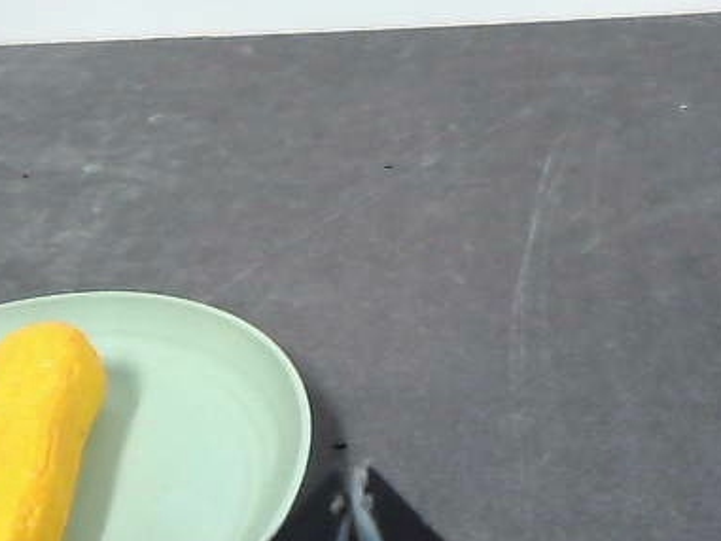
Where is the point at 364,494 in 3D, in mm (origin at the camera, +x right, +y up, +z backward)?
(1, -32, -119)

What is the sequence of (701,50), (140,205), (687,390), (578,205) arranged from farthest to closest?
(701,50), (140,205), (578,205), (687,390)

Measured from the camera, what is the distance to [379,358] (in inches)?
13.91

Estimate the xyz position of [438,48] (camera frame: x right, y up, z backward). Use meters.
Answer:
(0.063, 0.181, -0.712)

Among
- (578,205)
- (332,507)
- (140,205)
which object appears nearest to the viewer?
(332,507)

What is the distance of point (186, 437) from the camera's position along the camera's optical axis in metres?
0.31

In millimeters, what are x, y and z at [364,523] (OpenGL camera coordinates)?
(0, -33, -108)

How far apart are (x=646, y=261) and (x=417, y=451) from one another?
0.543 ft

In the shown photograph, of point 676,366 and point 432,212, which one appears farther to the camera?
point 432,212

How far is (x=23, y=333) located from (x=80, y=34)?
0.56m

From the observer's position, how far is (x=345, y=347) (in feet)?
1.19

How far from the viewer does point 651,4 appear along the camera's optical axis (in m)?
0.73

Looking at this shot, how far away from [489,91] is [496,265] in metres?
0.24

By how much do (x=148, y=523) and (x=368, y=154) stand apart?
0.31 metres

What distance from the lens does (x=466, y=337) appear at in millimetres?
360

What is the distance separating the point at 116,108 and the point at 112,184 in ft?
0.44

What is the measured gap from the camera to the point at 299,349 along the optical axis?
363 mm

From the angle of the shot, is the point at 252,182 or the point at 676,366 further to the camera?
the point at 252,182

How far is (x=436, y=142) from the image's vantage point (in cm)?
54.3

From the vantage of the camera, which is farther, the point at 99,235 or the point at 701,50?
the point at 701,50

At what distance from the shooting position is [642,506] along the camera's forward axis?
274 millimetres

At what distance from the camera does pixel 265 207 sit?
0.48 m

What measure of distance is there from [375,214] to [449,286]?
8.3cm
